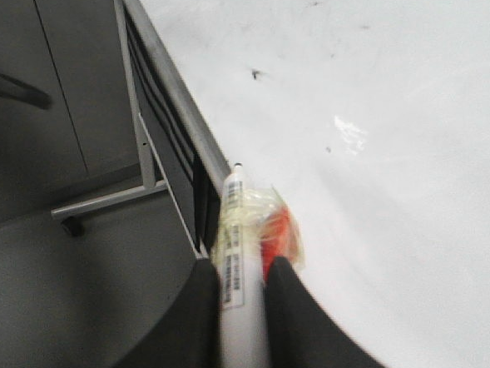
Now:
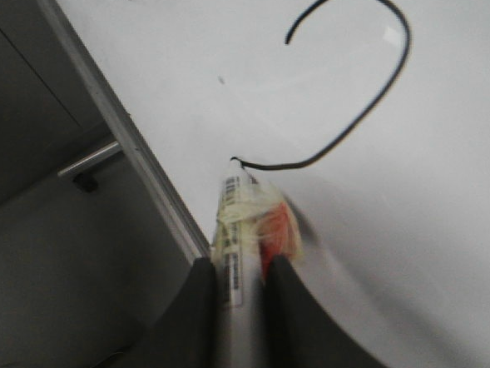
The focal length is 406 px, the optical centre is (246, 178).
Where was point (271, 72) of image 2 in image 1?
[373, 151]
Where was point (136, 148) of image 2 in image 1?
hidden
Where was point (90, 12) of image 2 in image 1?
[210, 80]
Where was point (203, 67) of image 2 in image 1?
[312, 137]
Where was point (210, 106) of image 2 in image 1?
[312, 165]
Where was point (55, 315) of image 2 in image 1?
[2, 357]
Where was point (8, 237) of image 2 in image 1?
out of view
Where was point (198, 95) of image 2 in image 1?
[302, 156]
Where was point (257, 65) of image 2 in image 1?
[361, 144]
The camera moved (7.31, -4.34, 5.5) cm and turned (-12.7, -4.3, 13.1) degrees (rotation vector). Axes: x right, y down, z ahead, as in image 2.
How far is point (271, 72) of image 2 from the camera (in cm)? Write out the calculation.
Match in image 1: (373, 151)
Lens distortion: small
Without the rotation = (373, 151) rotated by (12.7, 4.3, -13.1) degrees = (393, 22)
Disparity in x = 393 - 271 = 122 px
Pixels from centre = 393 - 246 = 147 px
Depth = (focal length * move right - pixels from centre * move ahead) / disparity = (406 * 7.31 - 147 * 5.5) / 122 = (2967.86 - 808.5) / 122 = 2159.36 / 122 = 17.7 cm
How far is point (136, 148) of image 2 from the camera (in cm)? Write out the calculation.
Match in image 1: hidden, so can't triangulate
Depth by eye ~ 25.7 cm
